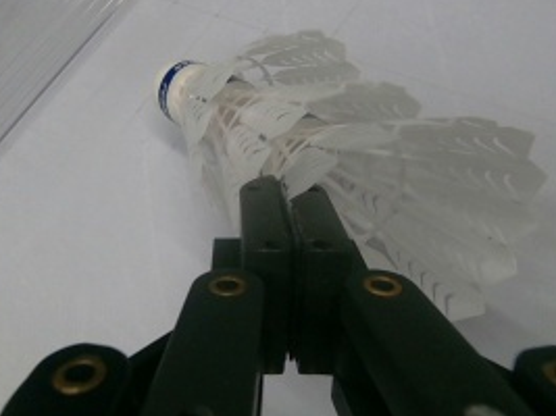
What depth does the camera see the point at <365, 148> at? I need it in centimeters. Digits only.
12.3
What is the Euclidean distance between the point at <246, 98> and the point at <363, 186>? I need it in centimeters. Digits only.
4.2
Work out whether the point at <246, 98> or the point at <340, 34> is the more distant one.
point at <340, 34>
Give the depth of the point at <153, 142> relative to the camera. I need it in centimeters. Digits only.
19.0
How distant is the point at <340, 34> from the point at <153, 142>? I need it in centimeters. Digits only.
9.0
Q: distance between the point at <38, 134> and the point at <365, 148>? I need it in centimeters. Digits only.
16.6
Which of the two, the point at <538, 67> or the point at <38, 134>, is further from the camera?
point at <38, 134>
What is the depth value of the point at <363, 186>? I need it in centimeters. Digits only.
12.8
